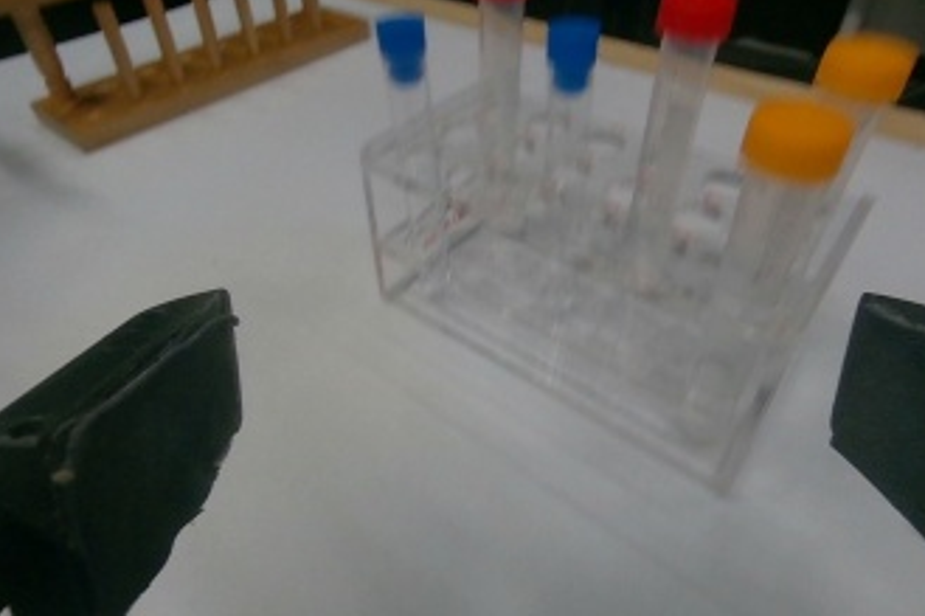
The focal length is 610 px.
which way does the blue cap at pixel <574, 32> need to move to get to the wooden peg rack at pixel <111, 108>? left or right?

left

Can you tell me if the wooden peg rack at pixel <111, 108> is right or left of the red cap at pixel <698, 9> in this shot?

left

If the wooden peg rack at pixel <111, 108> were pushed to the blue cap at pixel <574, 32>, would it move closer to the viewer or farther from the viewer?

closer

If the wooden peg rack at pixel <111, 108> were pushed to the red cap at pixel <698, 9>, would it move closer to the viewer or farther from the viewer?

closer

